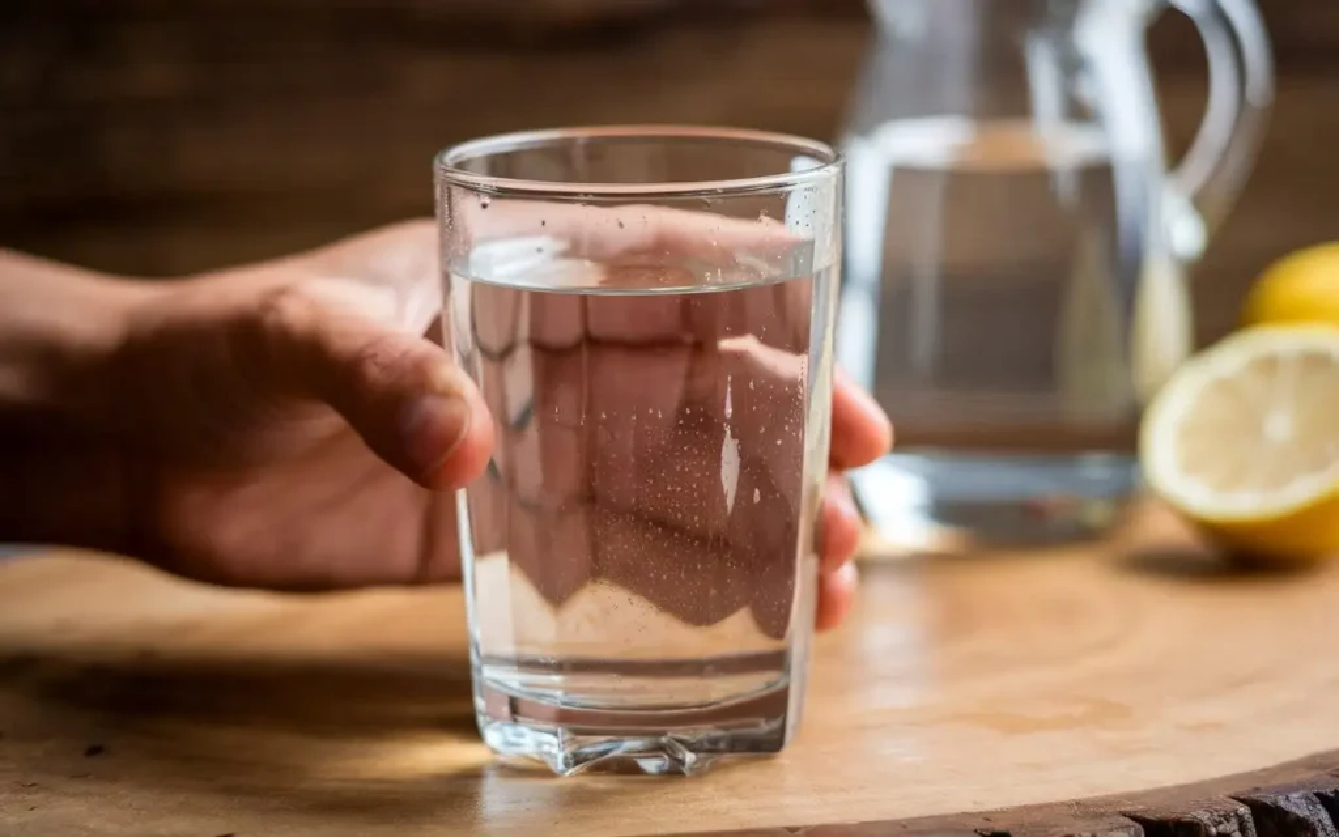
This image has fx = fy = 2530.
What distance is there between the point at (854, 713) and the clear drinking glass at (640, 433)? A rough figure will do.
Best guess: 9 cm.
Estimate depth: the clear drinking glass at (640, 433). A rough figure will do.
48 cm from the camera.
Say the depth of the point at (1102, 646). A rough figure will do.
58 cm.
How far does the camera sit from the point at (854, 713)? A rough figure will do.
Roughly 54 cm.
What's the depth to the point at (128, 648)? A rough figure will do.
Close to 59 cm.
